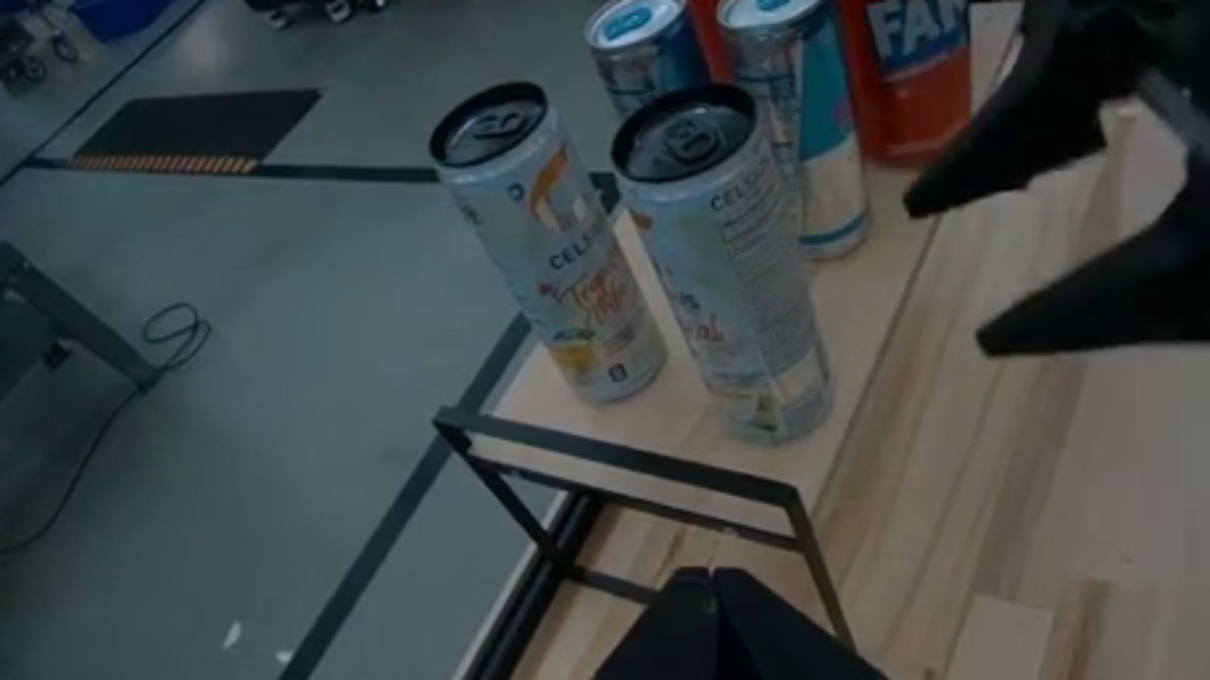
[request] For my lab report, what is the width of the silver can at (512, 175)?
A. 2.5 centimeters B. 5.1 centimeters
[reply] B
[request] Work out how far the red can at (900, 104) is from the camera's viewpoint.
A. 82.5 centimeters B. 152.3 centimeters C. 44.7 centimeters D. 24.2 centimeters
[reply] C
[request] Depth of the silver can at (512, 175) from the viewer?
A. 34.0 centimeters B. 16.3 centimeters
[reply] A
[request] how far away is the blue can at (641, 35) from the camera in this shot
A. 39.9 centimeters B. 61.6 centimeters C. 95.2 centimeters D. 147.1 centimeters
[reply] A
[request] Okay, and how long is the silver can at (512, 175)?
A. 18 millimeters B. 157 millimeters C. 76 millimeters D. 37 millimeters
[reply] B
